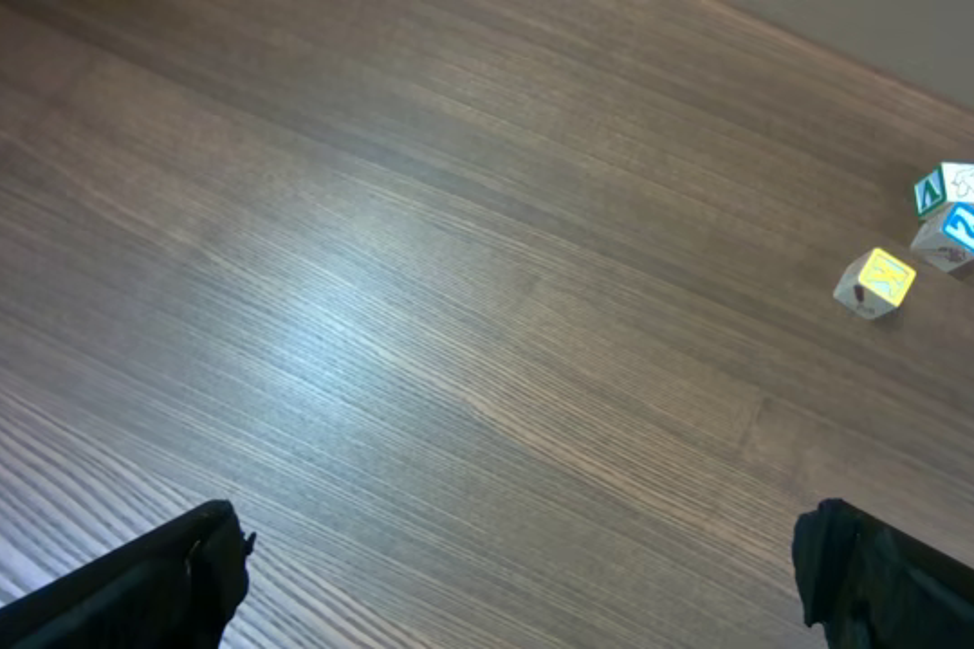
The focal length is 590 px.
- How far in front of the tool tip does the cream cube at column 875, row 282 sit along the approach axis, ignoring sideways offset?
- 0.274 meters
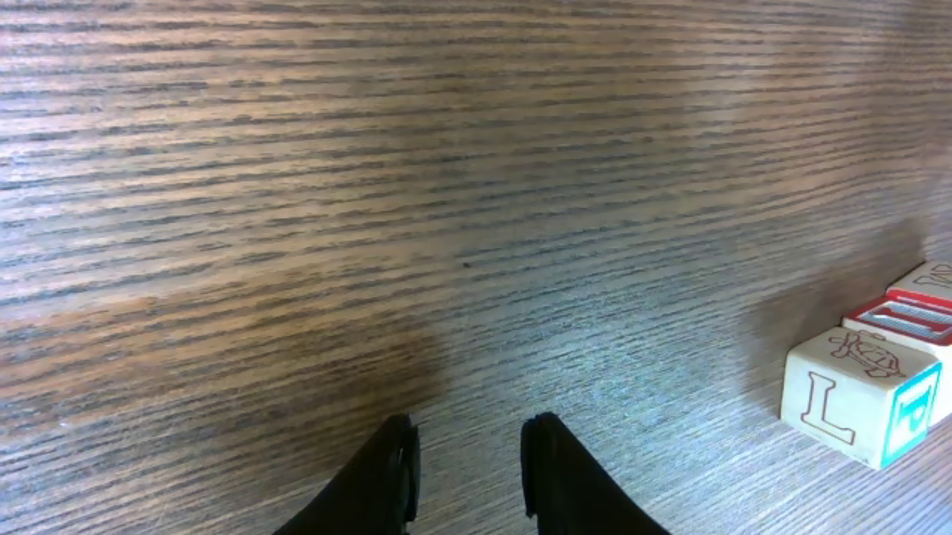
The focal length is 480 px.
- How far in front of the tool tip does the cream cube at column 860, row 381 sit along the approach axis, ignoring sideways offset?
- 0.044 meters
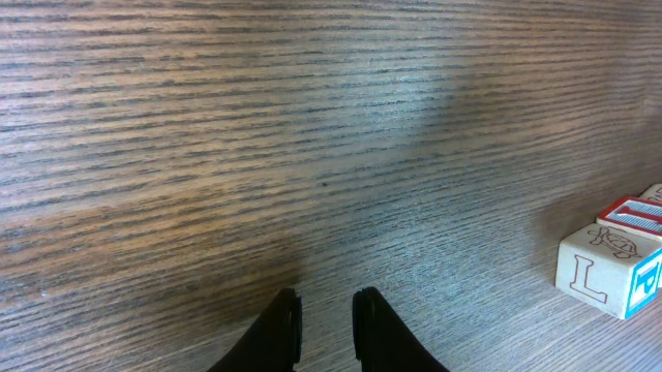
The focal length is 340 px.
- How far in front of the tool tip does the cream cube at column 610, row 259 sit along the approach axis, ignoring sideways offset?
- 0.049 meters
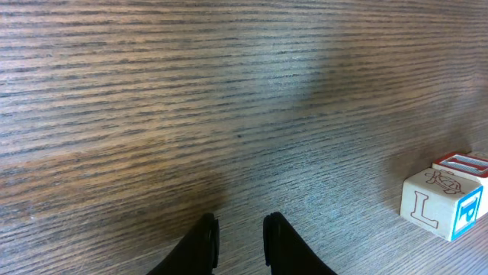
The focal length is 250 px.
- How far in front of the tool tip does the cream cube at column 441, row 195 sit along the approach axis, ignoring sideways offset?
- 0.044 meters
